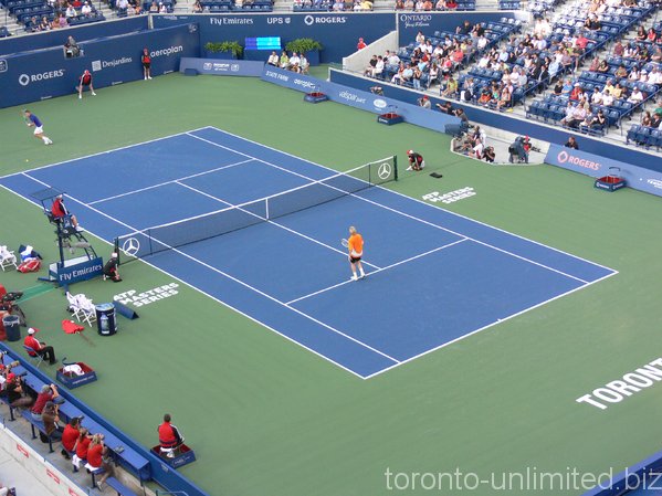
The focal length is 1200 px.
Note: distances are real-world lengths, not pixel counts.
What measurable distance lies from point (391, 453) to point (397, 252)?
39.5 ft

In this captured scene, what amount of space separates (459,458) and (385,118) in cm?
2624

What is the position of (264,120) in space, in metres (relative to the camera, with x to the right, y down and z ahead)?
(-2.91, -5.57, 52.72)

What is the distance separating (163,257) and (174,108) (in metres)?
17.3

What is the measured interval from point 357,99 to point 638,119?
12.8 meters

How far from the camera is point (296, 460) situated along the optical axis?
1091 inches

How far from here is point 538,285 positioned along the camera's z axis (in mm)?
36403

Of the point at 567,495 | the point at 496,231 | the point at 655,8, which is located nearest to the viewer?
the point at 567,495

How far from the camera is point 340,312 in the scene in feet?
115

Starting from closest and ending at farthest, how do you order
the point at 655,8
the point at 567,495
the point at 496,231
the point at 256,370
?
the point at 567,495 < the point at 256,370 < the point at 496,231 < the point at 655,8

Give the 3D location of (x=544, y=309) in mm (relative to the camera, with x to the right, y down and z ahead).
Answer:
(6176, 1792, 34810)

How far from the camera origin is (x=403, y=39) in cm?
6003

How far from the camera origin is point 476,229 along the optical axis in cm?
4065

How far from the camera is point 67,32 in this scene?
59.0 m

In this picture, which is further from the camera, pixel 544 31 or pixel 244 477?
pixel 544 31

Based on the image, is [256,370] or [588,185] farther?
[588,185]

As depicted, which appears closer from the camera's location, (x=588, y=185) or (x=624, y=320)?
(x=624, y=320)

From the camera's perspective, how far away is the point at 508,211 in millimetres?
42153

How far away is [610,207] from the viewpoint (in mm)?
42464

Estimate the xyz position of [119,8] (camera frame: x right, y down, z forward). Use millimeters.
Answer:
(-10908, -12392, 62130)

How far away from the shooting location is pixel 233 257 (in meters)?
38.8

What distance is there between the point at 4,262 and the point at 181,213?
6.72 meters

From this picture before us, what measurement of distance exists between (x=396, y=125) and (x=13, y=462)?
26975mm
